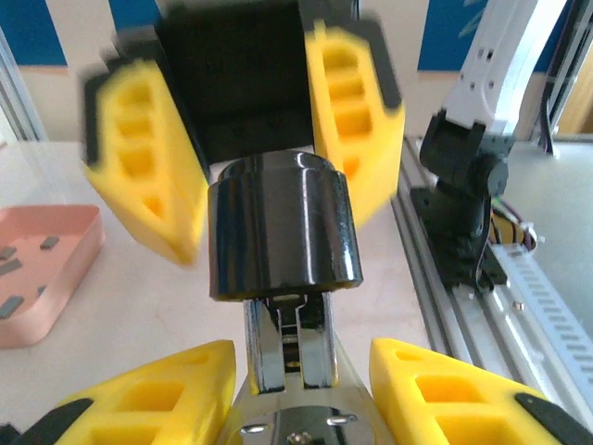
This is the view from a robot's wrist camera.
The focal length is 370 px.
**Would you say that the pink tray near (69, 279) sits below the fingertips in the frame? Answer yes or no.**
No

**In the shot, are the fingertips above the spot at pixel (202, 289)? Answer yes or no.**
No

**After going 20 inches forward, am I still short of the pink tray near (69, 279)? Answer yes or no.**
No

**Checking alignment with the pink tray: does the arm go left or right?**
Left

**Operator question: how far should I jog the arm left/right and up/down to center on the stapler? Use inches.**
0 inches to the left, then 2 inches up

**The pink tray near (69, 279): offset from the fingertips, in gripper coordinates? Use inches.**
9 inches to the left, then 6 inches down, then 9 inches forward

